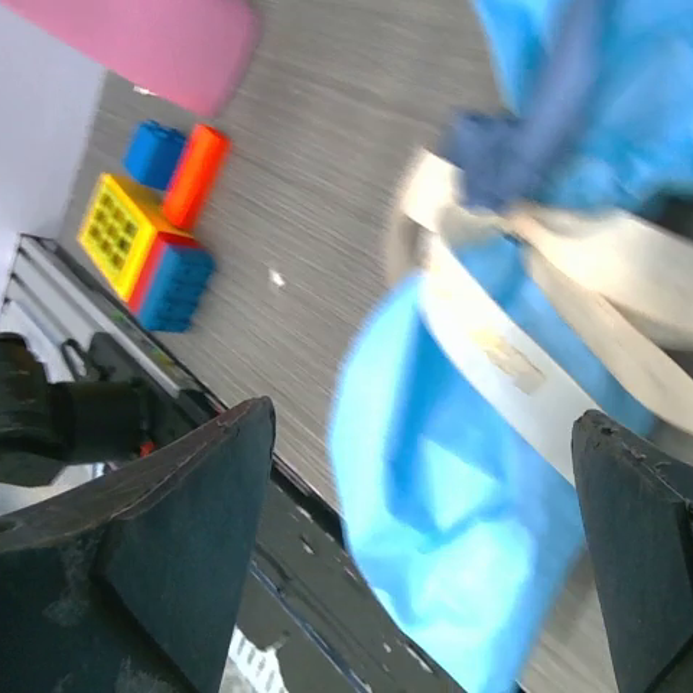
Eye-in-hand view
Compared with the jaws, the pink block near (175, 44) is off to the left.
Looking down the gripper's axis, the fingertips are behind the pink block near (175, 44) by 340 mm.
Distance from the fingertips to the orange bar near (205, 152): 378 mm.
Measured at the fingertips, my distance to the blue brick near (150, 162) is 405 mm.
